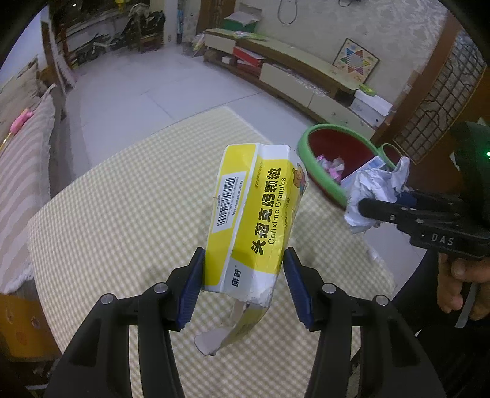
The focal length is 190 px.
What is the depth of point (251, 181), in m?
0.12
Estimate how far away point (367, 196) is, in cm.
15.4
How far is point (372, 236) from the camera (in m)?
0.82
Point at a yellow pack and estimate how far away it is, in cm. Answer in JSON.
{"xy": [261, 183], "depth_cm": 12.6}
